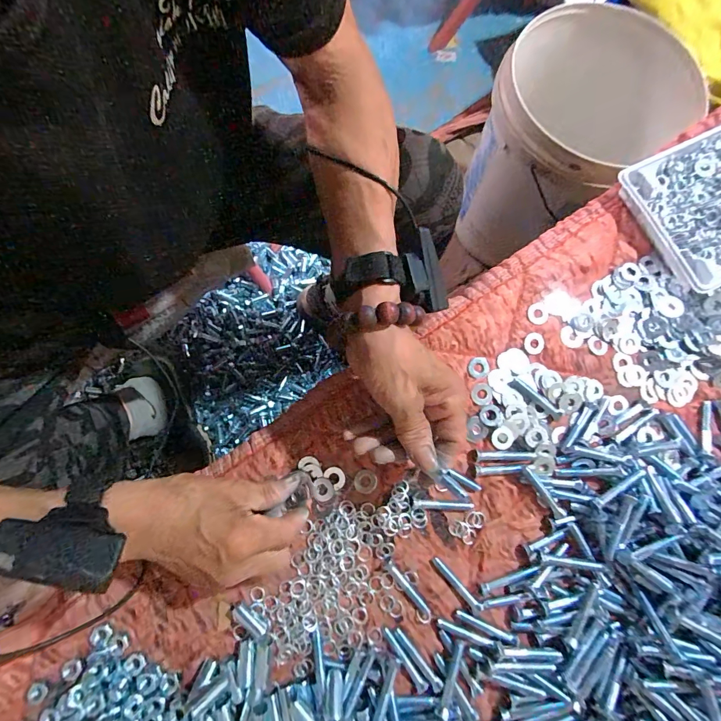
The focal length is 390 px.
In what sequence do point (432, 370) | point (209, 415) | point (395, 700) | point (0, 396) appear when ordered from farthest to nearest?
1. point (209, 415)
2. point (0, 396)
3. point (395, 700)
4. point (432, 370)

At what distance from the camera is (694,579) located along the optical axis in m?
0.324

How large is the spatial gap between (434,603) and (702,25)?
934 mm

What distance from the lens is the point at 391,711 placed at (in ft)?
1.057

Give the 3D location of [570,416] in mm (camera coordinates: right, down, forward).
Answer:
(205, 54, 381)

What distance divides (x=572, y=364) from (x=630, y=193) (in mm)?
192

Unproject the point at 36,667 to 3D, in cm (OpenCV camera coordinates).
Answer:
(-27.6, 26.3, 33.3)

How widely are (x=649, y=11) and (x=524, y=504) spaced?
82.6 cm

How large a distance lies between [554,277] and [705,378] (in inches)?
6.91

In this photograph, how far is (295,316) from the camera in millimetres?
814

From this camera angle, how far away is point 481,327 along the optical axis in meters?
0.394

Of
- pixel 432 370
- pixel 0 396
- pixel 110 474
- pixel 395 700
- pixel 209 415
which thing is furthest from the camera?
pixel 209 415

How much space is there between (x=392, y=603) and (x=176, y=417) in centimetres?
50.0

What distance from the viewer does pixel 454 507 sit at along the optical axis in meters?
0.365

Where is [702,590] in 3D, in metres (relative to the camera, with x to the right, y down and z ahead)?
(0.281, 0.189, 0.320)

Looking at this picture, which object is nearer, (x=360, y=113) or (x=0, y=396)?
(x=360, y=113)

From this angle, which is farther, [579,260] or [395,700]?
[579,260]

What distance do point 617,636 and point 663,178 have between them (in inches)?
17.60

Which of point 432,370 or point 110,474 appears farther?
point 110,474

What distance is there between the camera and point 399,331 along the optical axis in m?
0.293

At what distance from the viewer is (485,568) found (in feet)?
1.172

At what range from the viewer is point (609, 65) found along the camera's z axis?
0.714m

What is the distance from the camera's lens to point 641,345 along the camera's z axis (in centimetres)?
39.5
